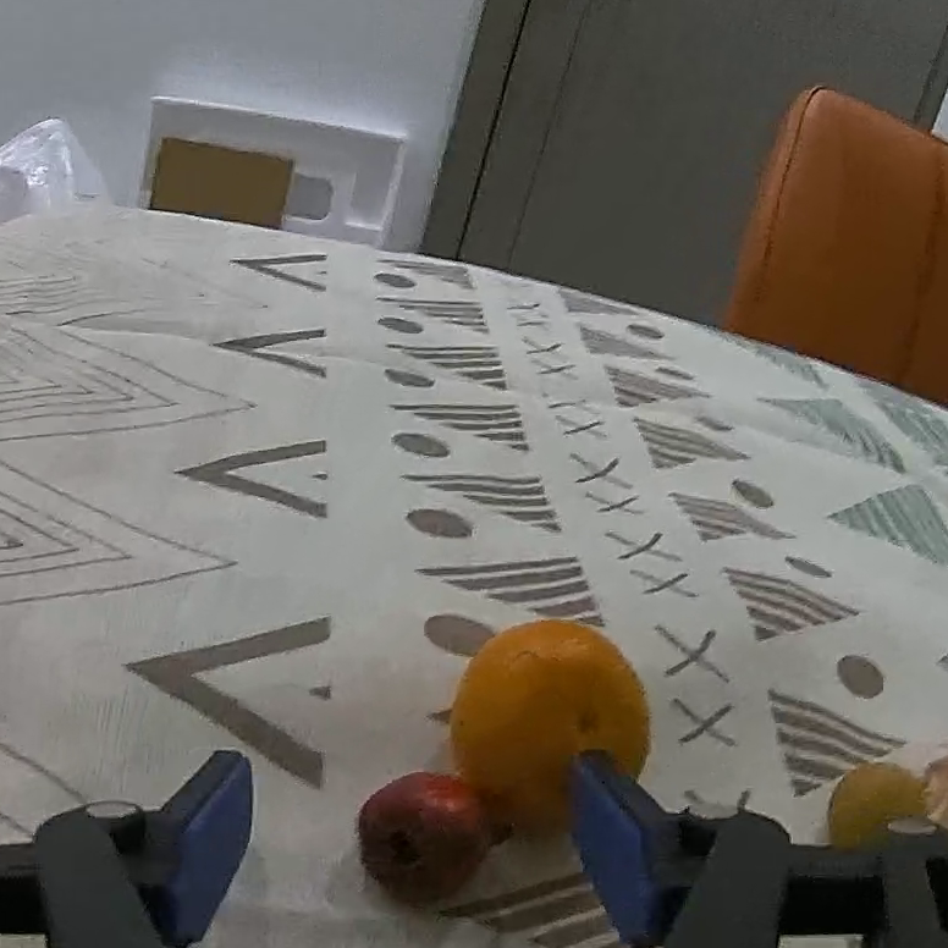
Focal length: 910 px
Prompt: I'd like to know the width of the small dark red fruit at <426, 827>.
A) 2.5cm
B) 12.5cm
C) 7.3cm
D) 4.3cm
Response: A

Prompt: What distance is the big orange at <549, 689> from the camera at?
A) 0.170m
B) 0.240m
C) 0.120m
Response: A

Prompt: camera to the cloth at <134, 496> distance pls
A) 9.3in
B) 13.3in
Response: A

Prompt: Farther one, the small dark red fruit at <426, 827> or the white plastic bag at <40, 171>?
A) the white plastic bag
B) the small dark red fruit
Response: A

